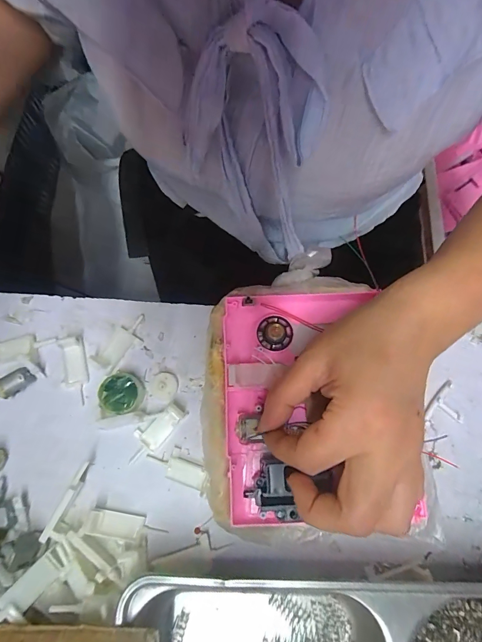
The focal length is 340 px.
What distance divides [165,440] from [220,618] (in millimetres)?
129

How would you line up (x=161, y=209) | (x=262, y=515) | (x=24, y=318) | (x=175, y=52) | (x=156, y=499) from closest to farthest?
(x=175, y=52) < (x=262, y=515) < (x=156, y=499) < (x=24, y=318) < (x=161, y=209)

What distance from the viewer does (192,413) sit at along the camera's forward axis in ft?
0.95

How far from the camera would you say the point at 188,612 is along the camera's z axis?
243 millimetres

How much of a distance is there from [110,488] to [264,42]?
0.31 m

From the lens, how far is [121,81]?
0.766 feet

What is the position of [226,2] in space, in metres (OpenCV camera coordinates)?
(-0.007, -0.160, 0.175)

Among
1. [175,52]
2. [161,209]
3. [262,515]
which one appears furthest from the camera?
[161,209]

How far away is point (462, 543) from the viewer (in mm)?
260

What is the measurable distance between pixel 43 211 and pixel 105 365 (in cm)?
89.3

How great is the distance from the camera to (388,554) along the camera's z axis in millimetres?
257

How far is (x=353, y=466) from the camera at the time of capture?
0.18 m

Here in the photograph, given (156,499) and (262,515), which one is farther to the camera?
(156,499)

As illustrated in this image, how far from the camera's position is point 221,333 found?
0.27 metres

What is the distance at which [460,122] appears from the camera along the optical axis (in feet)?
0.72

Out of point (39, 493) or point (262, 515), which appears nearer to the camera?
point (262, 515)

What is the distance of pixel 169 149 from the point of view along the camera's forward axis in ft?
0.85

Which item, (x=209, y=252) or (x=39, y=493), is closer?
(x=39, y=493)

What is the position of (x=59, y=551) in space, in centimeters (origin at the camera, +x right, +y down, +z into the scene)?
(-13.0, 16.6, 24.8)

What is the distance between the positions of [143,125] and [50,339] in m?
0.20

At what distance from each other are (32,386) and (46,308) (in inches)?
2.84

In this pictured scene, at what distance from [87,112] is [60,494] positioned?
0.75 m

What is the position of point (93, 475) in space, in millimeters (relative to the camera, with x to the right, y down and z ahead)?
(-119, 124, 278)
